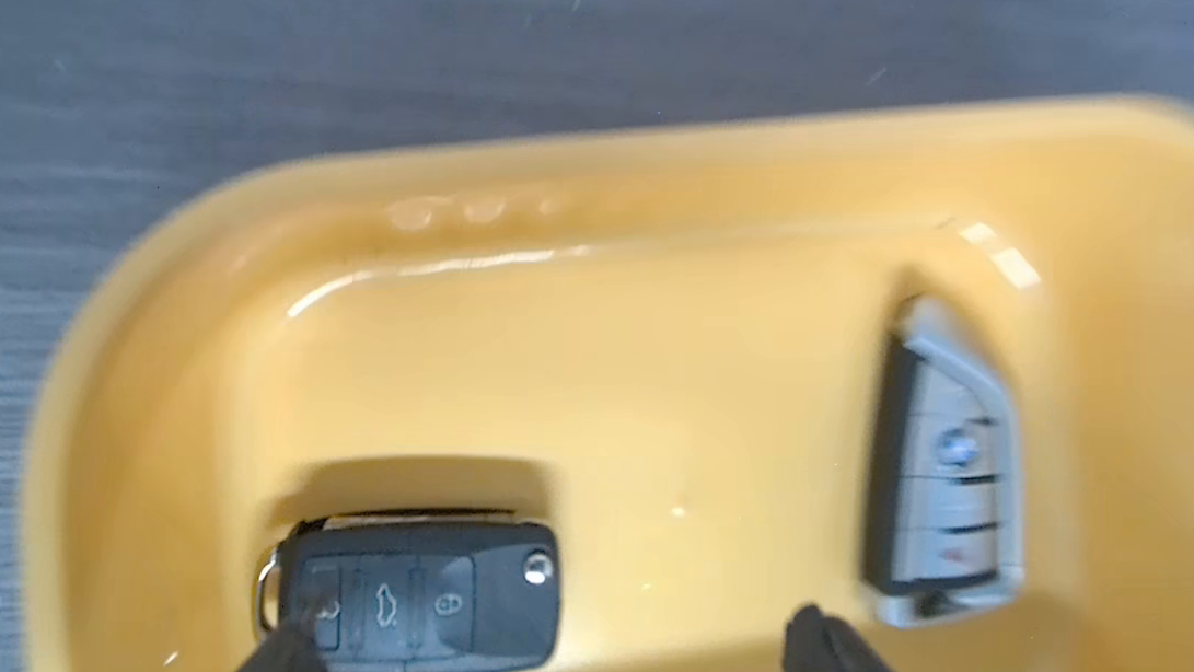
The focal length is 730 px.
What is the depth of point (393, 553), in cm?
16.0
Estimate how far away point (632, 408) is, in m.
0.186
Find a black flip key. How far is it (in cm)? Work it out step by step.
Location: (421, 593)
Endpoints: (278, 601), (559, 593)
Size in the image = sqrt((559 - 278)^2 + (601 - 593)^2) = 281 px
Actual size ≈ 6.1 cm
Distance = focal length * actual size / size in the image = 730 * 6.1 / 281 = 15.8 cm
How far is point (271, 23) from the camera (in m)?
0.181
